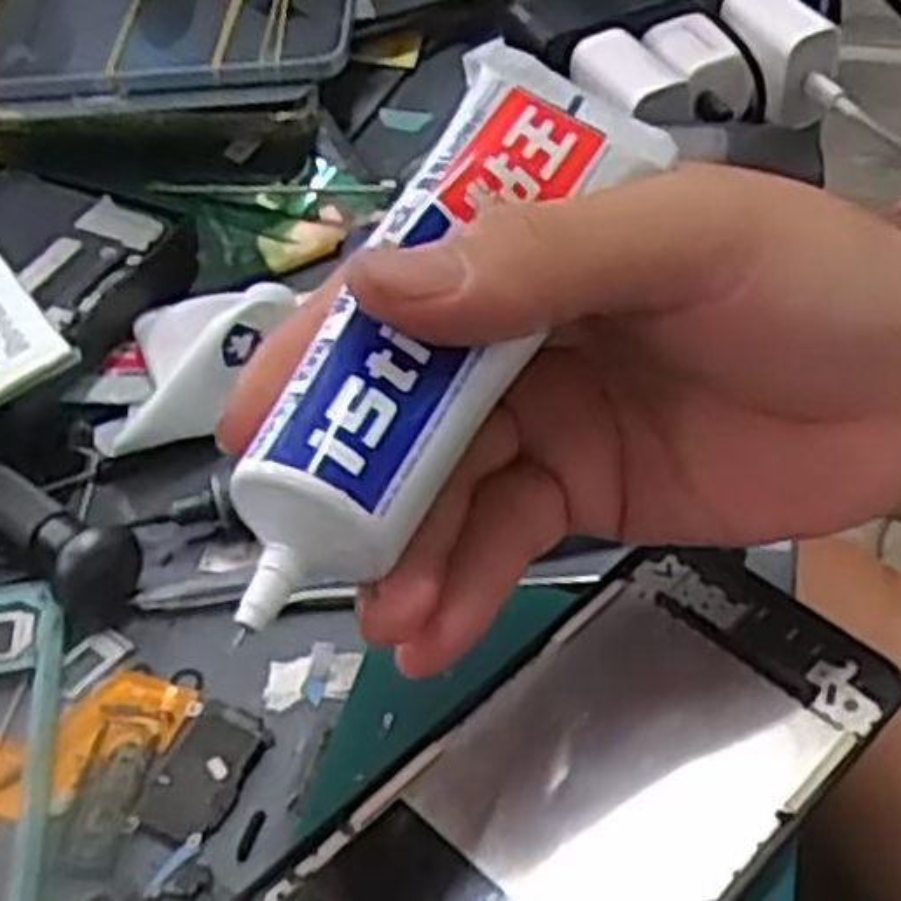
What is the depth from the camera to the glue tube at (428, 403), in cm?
22.2
